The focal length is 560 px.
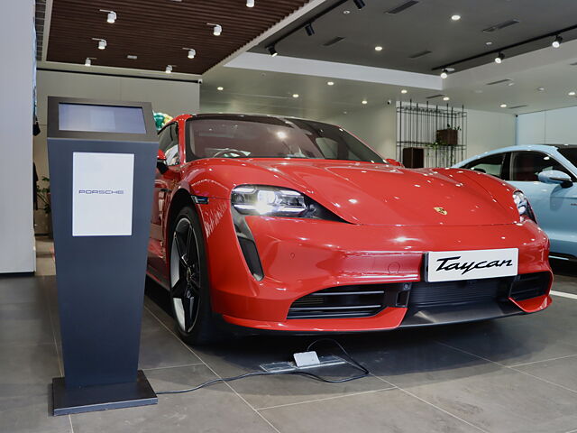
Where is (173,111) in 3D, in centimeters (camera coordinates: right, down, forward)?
(-243, -222, 1194)

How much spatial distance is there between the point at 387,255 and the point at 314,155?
109cm

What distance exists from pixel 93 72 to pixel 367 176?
1009 cm

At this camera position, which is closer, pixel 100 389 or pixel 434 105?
pixel 100 389

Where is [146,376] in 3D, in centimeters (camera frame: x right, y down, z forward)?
(-56, 63, 221)

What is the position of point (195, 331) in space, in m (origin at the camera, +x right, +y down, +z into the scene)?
(-0.42, 0.52, 2.53)

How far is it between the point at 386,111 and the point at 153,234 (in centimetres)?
1376

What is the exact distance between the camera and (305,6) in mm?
6820

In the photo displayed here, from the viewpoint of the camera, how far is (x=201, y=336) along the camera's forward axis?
2.49 metres

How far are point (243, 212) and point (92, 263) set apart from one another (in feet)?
1.99

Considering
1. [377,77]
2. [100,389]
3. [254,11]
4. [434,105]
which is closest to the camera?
[100,389]

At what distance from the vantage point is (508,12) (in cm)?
914

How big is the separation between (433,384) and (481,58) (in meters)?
11.5

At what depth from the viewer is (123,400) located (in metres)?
1.90

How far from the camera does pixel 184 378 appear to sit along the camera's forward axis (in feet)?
7.16

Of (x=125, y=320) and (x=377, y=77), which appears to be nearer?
(x=125, y=320)

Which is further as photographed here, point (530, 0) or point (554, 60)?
point (554, 60)

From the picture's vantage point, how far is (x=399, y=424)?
1.77 meters

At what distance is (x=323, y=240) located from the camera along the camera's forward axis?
2127mm

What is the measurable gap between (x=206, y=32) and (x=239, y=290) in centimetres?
675

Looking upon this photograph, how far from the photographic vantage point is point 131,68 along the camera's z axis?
10.9 m

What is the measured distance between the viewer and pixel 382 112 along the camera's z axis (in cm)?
1644

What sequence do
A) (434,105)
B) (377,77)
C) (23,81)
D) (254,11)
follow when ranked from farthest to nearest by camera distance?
(434,105) → (377,77) → (254,11) → (23,81)
